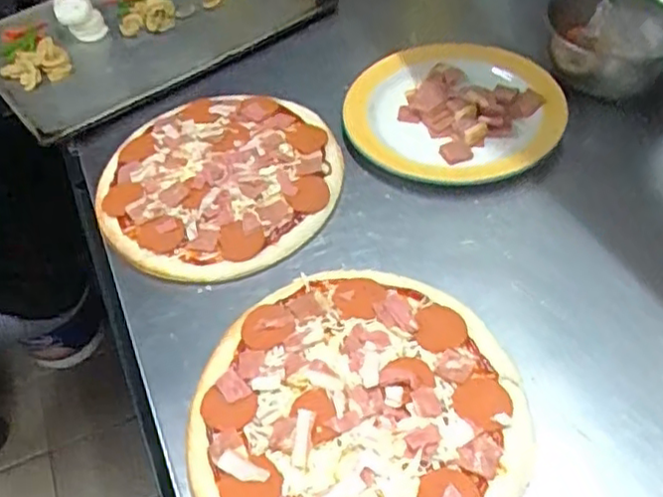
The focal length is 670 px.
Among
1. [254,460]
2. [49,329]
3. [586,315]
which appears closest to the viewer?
[254,460]

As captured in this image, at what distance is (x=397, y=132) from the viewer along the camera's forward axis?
814 millimetres

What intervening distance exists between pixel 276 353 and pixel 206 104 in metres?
0.413

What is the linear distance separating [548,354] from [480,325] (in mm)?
64

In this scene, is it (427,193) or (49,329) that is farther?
(49,329)

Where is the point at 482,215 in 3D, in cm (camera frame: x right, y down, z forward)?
(15.9, -3.5, 70.6)

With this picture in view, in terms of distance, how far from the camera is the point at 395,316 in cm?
58.7

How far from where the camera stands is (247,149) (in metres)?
0.783

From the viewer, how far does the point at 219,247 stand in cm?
67.6

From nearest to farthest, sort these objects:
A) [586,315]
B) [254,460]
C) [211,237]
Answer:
[254,460] → [586,315] → [211,237]

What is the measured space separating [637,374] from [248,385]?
32.6cm

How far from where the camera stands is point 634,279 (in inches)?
25.33

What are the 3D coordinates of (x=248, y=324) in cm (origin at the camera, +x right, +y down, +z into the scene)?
(-7.3, 6.7, 59.1)

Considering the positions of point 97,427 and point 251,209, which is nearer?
point 251,209

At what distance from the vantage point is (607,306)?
617 mm

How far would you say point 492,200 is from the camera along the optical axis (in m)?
0.723

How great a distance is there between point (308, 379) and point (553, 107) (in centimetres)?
47.2

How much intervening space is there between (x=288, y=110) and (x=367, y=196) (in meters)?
0.183

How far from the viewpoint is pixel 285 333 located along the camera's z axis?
58.3cm

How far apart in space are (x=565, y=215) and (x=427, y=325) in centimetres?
23.3

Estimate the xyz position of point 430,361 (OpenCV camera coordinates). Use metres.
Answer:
(0.082, 0.093, 0.557)

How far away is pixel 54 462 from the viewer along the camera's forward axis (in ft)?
5.192

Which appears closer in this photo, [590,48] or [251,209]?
[251,209]
